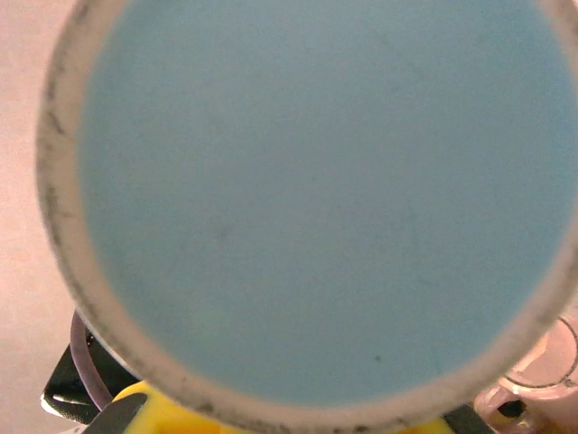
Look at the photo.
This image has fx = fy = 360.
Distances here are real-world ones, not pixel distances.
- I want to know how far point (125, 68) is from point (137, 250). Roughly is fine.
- 3 centimetres
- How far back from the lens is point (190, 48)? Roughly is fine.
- 6 centimetres
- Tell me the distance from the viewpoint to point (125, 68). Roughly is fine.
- 6 centimetres
